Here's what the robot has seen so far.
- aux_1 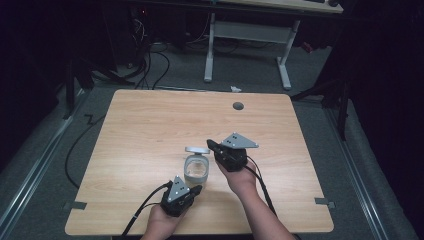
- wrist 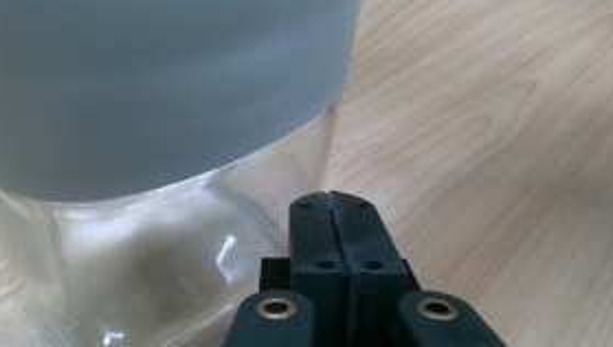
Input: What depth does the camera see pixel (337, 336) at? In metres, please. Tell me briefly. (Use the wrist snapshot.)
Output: 0.082 m, roughly.
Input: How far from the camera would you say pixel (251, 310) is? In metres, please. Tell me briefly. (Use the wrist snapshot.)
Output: The camera is 0.072 m from pixel (251, 310).
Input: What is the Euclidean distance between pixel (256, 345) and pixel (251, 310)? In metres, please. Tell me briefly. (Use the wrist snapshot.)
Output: They're about 0.009 m apart.
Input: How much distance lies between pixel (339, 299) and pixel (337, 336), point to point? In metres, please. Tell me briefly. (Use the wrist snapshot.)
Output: Looks like 0.007 m.
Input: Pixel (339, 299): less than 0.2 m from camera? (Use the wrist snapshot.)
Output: yes
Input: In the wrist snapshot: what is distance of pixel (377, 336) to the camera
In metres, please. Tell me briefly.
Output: Maybe 0.082 m.
